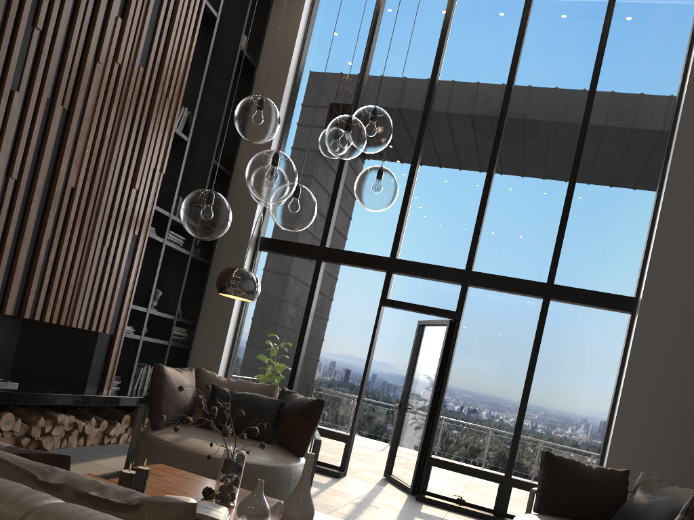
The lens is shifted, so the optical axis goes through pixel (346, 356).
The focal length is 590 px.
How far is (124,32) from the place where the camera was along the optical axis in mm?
4834

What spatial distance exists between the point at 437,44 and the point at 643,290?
366cm

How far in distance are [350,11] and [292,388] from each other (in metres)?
4.64

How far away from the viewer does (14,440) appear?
4.51 meters

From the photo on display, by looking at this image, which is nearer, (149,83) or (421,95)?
(149,83)

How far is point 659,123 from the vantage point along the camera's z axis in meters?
6.10

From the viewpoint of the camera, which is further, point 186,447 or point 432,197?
point 432,197

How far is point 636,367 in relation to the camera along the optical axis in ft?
18.7

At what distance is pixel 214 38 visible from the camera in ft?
20.6

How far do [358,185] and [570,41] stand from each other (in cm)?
480

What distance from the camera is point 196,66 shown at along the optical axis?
246 inches

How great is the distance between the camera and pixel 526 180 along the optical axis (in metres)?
6.43

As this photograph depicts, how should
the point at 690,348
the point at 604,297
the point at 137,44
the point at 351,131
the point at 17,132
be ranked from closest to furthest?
the point at 351,131
the point at 17,132
the point at 137,44
the point at 690,348
the point at 604,297

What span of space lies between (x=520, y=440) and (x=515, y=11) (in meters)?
4.76

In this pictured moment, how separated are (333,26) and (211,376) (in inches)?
187

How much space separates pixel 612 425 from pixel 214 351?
4.40 m

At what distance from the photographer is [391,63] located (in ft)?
23.0

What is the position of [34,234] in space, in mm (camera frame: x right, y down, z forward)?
(-2352, -917, 4460)

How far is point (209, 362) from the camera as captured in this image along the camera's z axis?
701 cm

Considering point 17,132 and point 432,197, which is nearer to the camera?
point 17,132

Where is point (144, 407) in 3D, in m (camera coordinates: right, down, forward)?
(-1.56, 0.39, 4.55)

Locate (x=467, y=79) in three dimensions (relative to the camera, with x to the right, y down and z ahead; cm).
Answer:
(137, -314, 672)

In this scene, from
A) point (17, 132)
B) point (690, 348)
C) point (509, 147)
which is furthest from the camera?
point (509, 147)
